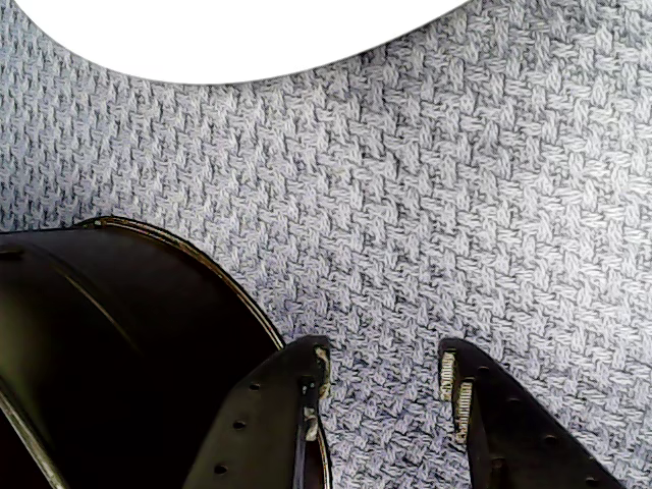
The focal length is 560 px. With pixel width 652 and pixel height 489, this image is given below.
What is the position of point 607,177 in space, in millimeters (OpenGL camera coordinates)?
(58, 15, -122)

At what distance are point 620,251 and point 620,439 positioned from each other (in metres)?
0.055

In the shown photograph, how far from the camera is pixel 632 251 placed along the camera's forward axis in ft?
0.402

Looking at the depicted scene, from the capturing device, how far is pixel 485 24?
125 mm

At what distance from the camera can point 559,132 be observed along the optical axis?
0.409 feet

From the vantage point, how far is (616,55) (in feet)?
0.373

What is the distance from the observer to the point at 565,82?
0.396ft

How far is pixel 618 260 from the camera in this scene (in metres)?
0.125

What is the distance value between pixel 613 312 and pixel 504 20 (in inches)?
3.04

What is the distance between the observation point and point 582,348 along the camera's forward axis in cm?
13.3

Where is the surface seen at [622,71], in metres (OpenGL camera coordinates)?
(0.061, 0.040, -0.114)

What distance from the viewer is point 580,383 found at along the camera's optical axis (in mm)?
135

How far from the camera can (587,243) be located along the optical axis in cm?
12.8

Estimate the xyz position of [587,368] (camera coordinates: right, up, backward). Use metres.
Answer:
(0.058, -0.033, -0.134)
